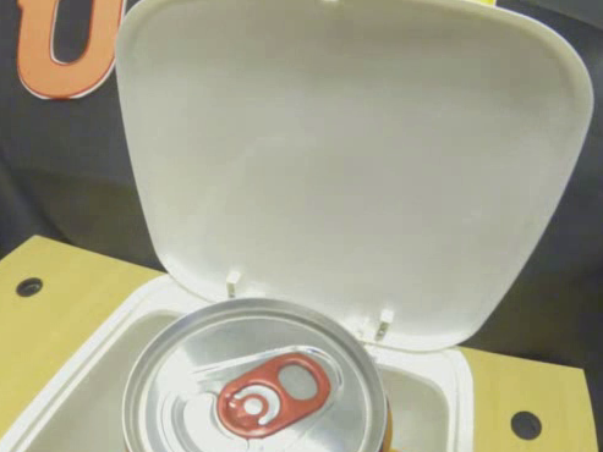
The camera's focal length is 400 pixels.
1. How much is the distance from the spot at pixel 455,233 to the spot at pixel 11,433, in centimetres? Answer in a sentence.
The segment joining the spot at pixel 455,233 and the spot at pixel 11,433 has a length of 22.4 centimetres.
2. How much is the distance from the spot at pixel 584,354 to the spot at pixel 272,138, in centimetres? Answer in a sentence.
The segment joining the spot at pixel 584,354 and the spot at pixel 272,138 has a length of 64.4 centimetres.
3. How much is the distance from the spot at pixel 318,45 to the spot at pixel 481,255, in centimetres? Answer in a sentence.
The segment joining the spot at pixel 318,45 and the spot at pixel 481,255 has a length of 11.8 centimetres.
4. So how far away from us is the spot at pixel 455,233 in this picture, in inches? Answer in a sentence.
The spot at pixel 455,233 has a depth from the camera of 6.3 inches.
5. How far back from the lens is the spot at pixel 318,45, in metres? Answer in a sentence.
The distance between the lens and the spot at pixel 318,45 is 0.130 metres.
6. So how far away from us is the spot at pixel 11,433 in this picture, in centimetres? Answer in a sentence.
The spot at pixel 11,433 lies at roughly 11.4 centimetres from the camera.
